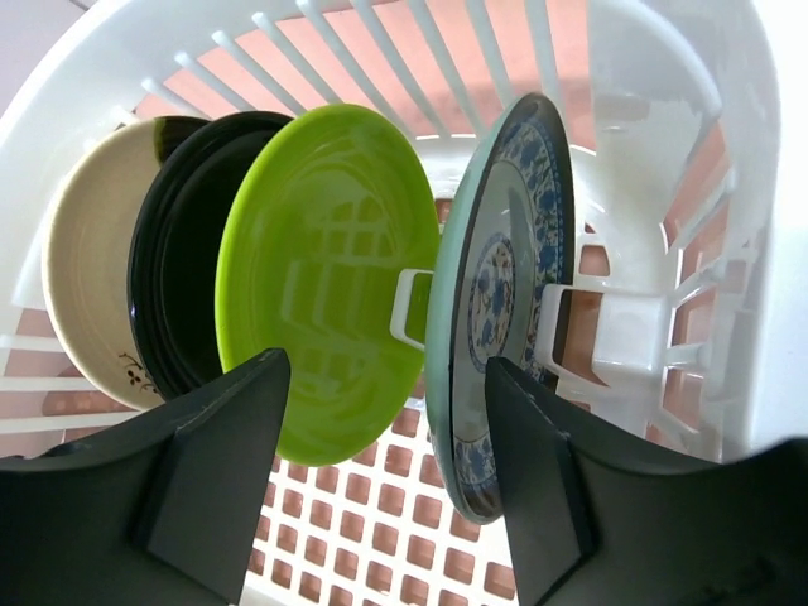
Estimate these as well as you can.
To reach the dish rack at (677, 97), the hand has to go right.
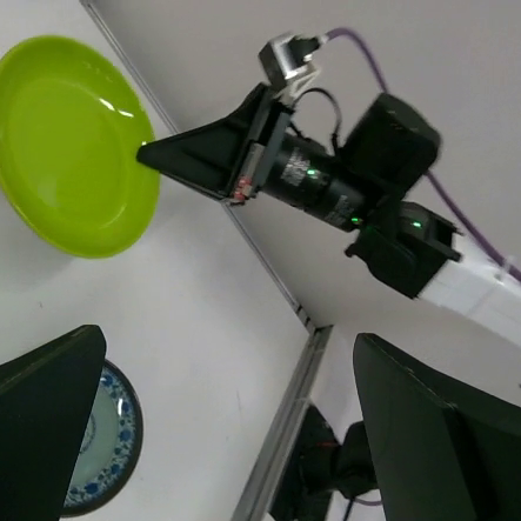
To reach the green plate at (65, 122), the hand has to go left.
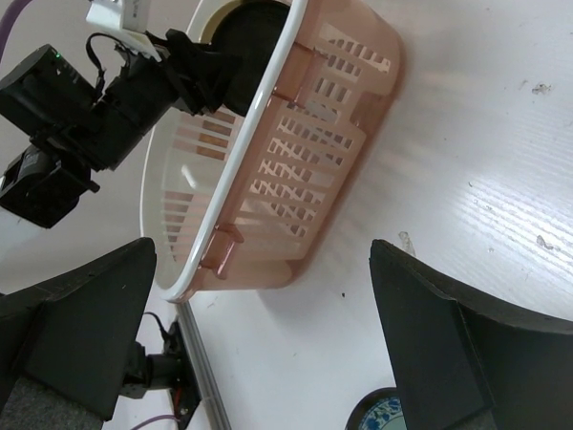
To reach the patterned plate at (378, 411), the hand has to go right.
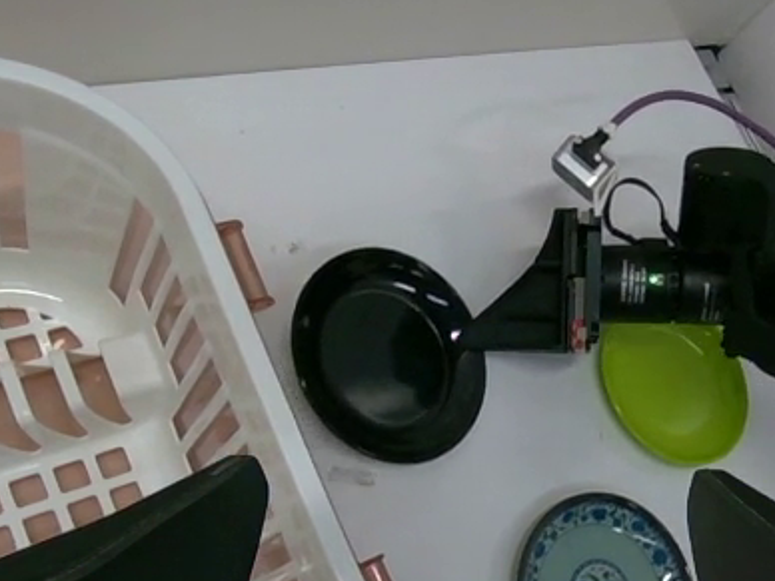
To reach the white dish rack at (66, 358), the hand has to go left.
